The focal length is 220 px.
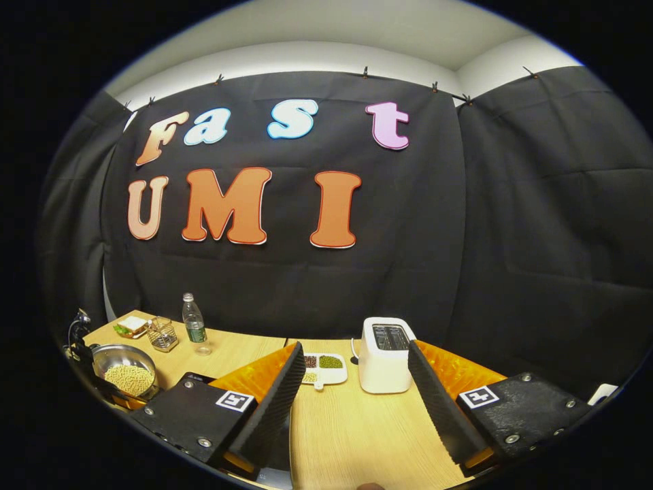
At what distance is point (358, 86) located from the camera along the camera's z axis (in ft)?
2.492

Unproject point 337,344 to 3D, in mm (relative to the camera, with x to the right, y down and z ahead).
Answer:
(28, 362, 636)

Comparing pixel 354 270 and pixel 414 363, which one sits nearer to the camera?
pixel 414 363

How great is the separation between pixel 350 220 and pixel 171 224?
72.5 cm

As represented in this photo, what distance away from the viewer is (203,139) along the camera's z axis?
0.723m

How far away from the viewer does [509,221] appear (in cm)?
58.8

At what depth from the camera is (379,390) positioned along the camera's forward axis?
360 mm

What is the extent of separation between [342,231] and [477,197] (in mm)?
593

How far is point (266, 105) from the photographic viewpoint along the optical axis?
2.434 feet

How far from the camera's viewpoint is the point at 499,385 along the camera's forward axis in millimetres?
51

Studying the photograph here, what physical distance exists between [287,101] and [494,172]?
0.941 m

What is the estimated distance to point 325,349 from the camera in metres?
0.603

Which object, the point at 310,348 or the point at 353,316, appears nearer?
the point at 310,348

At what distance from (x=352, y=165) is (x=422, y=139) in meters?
0.357

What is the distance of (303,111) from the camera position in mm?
752

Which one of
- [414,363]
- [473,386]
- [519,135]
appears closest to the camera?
[473,386]

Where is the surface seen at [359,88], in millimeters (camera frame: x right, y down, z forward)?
(121, -830, 759)

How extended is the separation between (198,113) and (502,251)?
4.819ft

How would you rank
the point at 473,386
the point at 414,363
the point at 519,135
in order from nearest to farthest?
the point at 473,386 → the point at 414,363 → the point at 519,135

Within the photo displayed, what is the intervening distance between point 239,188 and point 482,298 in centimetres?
103.2

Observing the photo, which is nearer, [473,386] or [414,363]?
[473,386]

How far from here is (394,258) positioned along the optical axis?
77.0 centimetres

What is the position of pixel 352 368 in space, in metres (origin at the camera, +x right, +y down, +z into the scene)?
(0.057, 0.368, 0.489)
